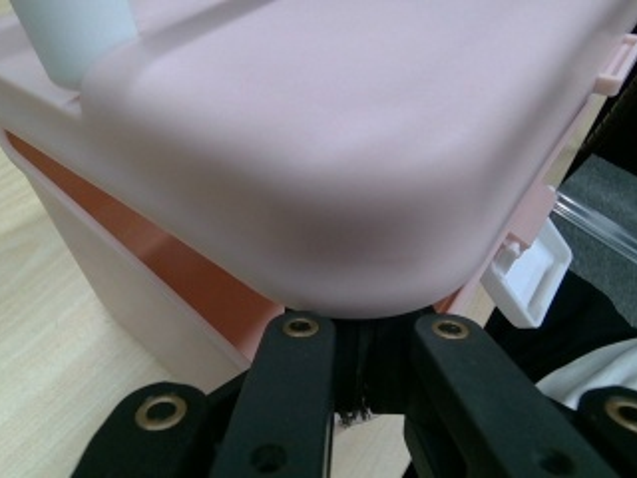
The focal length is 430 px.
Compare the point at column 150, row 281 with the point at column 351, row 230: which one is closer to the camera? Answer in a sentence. Between the point at column 150, row 281 and the point at column 351, row 230, the one closer to the camera is the point at column 351, row 230.
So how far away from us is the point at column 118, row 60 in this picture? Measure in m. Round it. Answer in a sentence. The depth of the point at column 118, row 60 is 0.08 metres.
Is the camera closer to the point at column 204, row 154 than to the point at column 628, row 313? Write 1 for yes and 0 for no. 1
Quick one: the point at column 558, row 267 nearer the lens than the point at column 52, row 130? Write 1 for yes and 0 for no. 0
